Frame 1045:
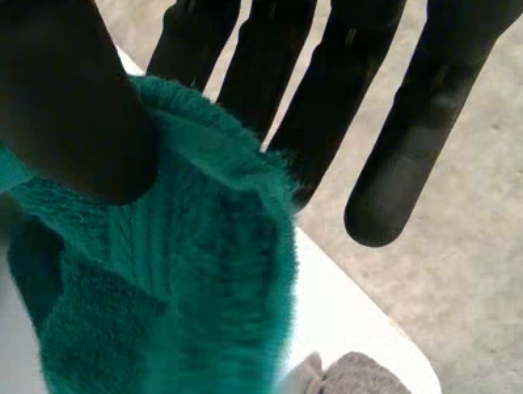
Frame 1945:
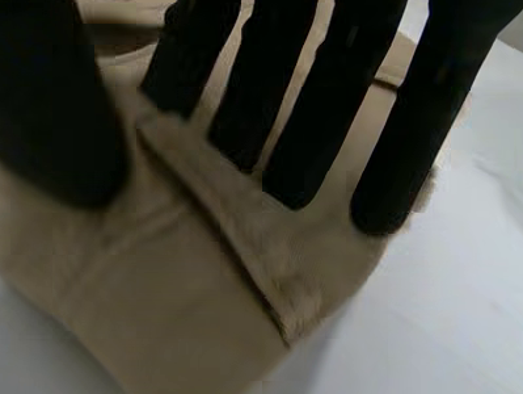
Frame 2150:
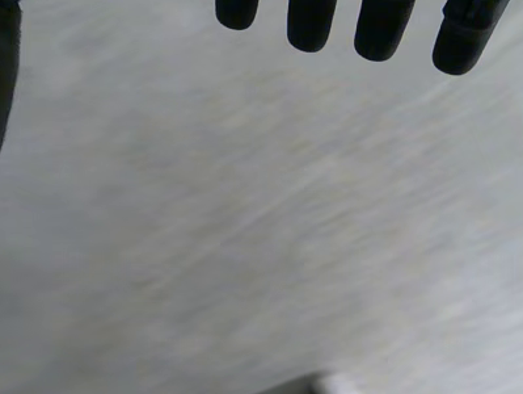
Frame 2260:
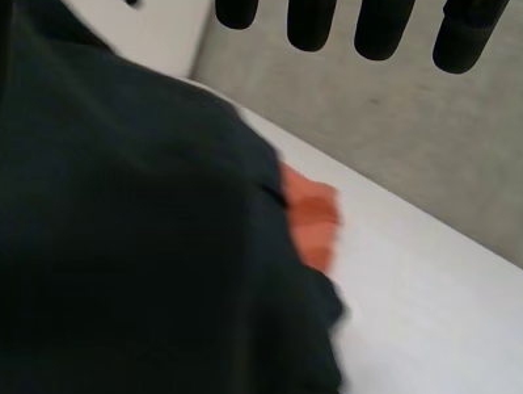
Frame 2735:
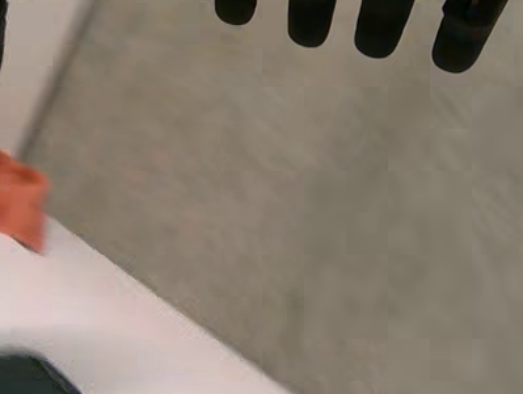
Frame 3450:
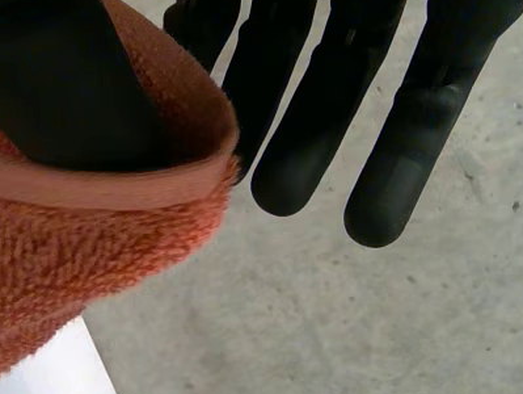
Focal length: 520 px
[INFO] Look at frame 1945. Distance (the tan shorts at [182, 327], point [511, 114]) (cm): 35.8
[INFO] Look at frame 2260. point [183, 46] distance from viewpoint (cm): 91.7
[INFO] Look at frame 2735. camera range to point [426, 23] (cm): 70.2
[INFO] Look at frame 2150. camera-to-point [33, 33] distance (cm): 59.3
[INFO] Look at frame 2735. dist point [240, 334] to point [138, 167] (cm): 32.1
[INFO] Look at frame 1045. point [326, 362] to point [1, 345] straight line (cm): 31.4
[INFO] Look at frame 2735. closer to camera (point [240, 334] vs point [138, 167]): point [240, 334]
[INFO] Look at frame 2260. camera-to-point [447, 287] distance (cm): 50.0
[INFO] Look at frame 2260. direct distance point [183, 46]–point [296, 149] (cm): 30.4
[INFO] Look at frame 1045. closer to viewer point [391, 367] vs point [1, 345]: point [1, 345]
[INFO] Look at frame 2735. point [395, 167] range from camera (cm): 68.9
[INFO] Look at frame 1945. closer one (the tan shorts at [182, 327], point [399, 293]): tan shorts at [182, 327]
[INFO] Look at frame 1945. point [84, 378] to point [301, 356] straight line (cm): 6.2
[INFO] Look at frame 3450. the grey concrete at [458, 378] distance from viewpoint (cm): 65.9
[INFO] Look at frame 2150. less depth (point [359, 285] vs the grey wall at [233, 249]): grey wall at [233, 249]
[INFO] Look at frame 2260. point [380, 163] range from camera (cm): 75.3
